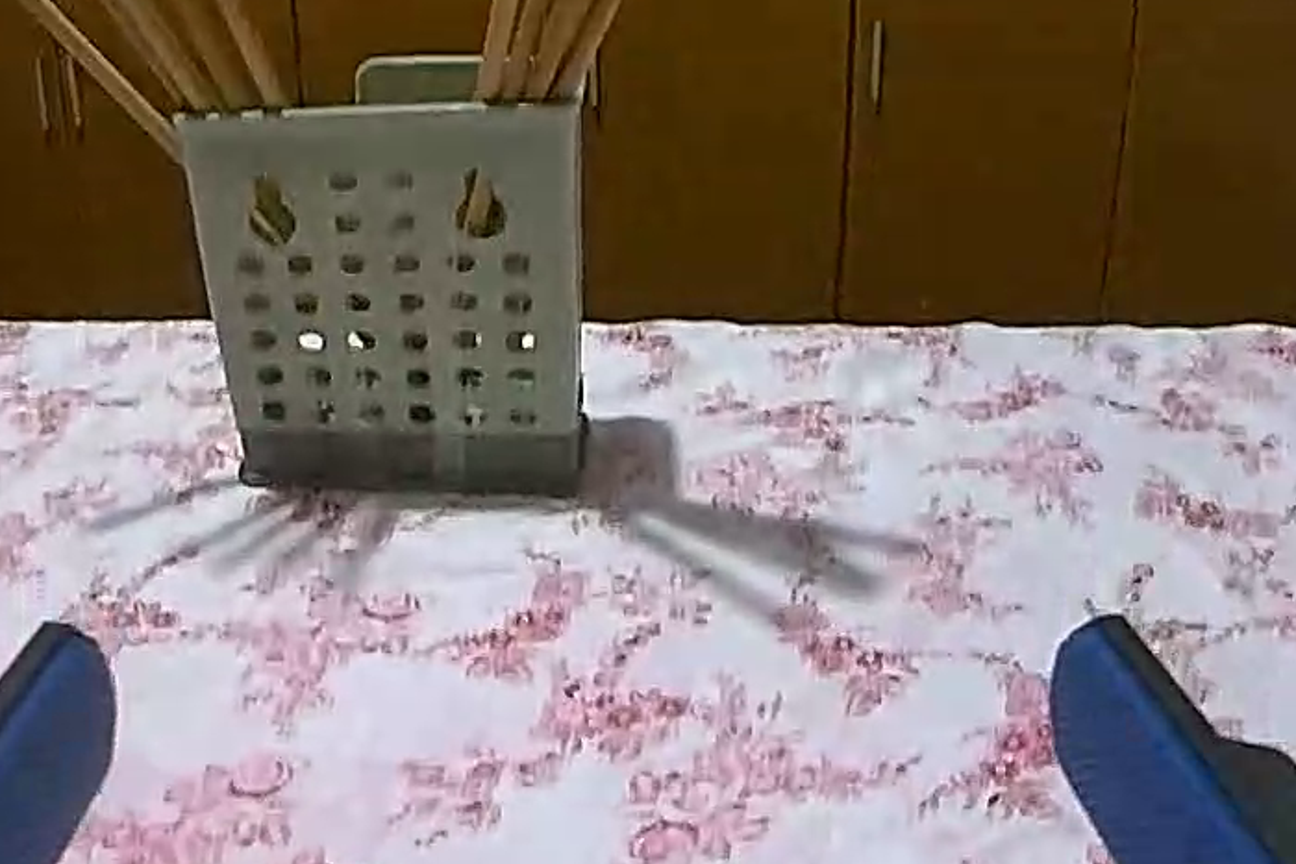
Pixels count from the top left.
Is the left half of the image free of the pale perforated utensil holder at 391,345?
no
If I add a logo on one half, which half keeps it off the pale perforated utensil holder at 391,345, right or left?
right
